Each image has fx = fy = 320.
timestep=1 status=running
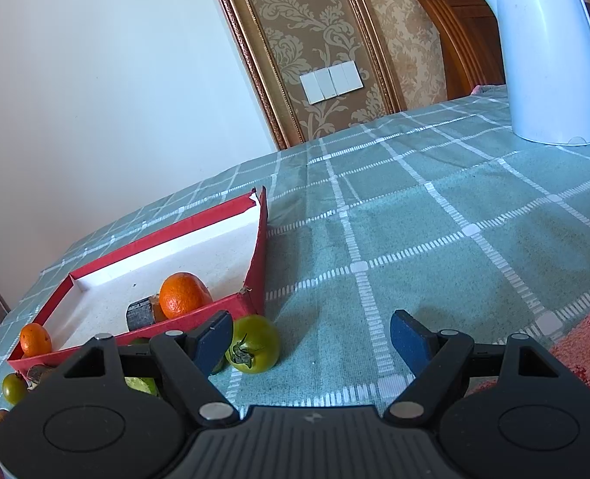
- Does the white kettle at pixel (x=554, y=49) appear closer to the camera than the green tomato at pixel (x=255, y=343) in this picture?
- Nope.
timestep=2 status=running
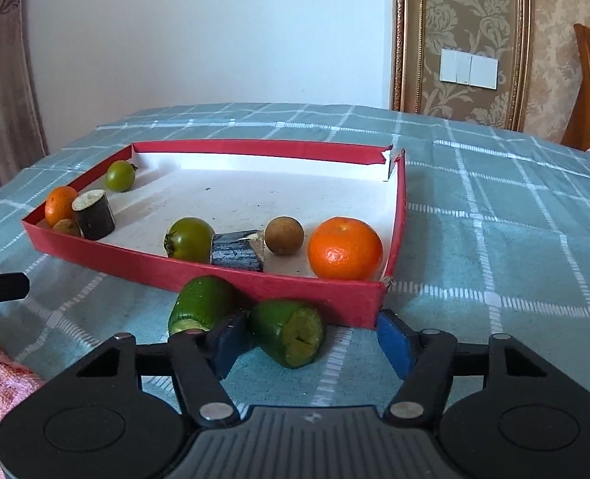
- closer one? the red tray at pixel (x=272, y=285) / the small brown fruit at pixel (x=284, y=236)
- The closer one is the red tray.
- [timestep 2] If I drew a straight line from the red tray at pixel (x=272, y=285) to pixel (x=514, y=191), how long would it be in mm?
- Somewhere around 295 millimetres.
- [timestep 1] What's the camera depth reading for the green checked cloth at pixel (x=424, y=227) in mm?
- Its depth is about 245 millimetres.
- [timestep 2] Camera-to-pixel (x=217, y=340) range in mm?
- 96 millimetres or so.
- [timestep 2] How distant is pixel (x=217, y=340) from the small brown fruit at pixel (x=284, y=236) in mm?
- Around 121 millimetres.
